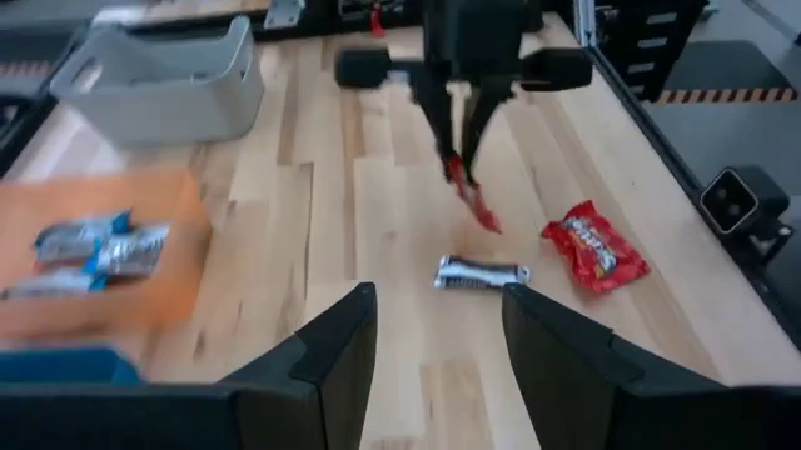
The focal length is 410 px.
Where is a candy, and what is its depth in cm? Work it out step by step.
Pixel: (607, 264)
Edge pixels: (564, 218), (622, 283)
Apparent size = √((622 - 564)² + (283 - 218)²) = 87 px
Real size ≈ 7.0 cm
Distance = focal length × real size / apparent size = 410 × 7.0 / 87 = 33.0 cm
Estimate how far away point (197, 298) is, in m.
0.347
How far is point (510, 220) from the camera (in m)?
0.377
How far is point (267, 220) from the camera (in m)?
0.396
